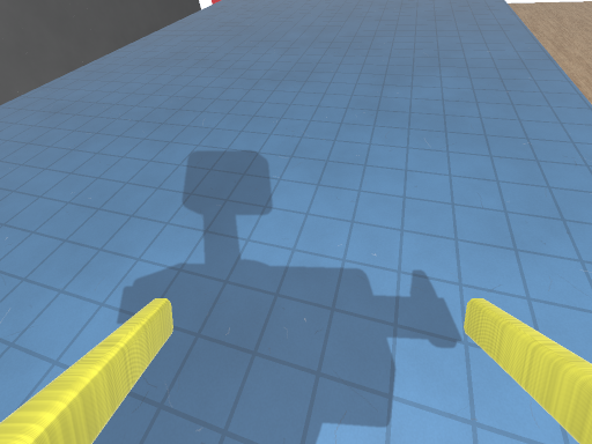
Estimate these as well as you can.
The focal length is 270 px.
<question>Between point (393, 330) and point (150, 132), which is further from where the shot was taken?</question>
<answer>Point (150, 132), it's more distant.</answer>
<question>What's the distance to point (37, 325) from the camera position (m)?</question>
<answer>It's 0.13 metres away.</answer>
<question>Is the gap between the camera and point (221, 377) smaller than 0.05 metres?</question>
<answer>No.</answer>
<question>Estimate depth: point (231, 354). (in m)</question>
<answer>The depth is 0.12 metres.</answer>
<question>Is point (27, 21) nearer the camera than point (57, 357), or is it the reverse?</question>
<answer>That's point (57, 357).</answer>
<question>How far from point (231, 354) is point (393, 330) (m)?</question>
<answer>Around 0.07 metres.</answer>
